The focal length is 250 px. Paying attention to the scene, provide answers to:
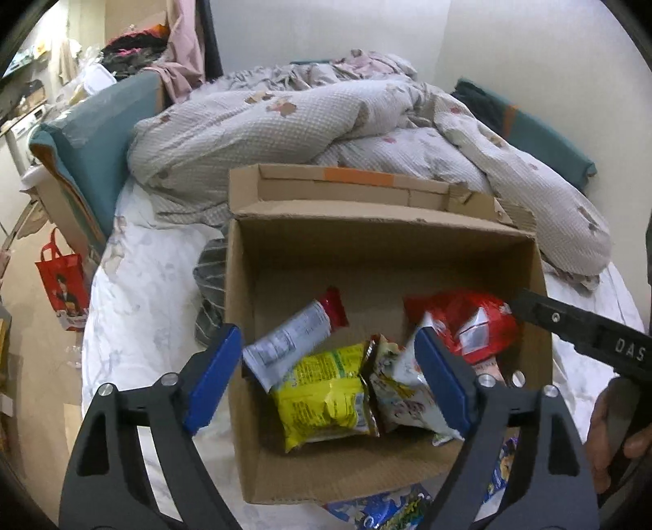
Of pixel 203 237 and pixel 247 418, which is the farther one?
pixel 203 237

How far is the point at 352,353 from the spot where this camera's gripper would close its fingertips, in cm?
8.8

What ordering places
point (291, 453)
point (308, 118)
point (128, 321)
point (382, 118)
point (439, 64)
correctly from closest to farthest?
point (291, 453) → point (128, 321) → point (308, 118) → point (382, 118) → point (439, 64)

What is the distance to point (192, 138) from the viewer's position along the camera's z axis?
318 mm

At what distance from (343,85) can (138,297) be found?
45.5cm

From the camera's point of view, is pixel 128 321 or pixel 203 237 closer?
pixel 128 321

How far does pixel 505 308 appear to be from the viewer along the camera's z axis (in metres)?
0.210

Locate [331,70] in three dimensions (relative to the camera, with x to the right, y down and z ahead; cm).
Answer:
(2.0, -88.4, 91.6)

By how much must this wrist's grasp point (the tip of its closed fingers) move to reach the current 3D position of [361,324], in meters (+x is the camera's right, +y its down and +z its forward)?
(0.033, 0.027, 0.109)

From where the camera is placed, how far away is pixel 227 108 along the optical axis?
15.09 inches

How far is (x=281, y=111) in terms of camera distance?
0.314 meters

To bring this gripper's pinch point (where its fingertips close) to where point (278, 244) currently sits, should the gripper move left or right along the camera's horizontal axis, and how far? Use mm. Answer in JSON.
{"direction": "left", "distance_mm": 36}

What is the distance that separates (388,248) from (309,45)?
145.6 cm

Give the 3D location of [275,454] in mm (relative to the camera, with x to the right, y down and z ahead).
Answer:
(-44, 162, 162)

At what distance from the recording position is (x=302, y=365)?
185 millimetres

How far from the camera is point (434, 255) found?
0.761ft

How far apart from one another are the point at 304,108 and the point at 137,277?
34.1 cm

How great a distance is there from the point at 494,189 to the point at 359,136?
0.290 m

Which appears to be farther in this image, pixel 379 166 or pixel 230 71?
pixel 230 71

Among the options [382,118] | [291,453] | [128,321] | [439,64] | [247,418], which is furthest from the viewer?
[439,64]

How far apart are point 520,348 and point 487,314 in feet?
0.256

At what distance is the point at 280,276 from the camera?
0.240 meters

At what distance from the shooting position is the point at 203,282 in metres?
0.236

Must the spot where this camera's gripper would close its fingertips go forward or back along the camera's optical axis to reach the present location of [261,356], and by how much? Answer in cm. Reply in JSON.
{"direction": "forward", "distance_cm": 3.2}

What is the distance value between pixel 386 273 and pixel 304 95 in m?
0.299

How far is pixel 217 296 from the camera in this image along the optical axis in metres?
0.226

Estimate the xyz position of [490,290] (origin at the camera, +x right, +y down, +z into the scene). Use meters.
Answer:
(0.201, 0.036, 0.261)
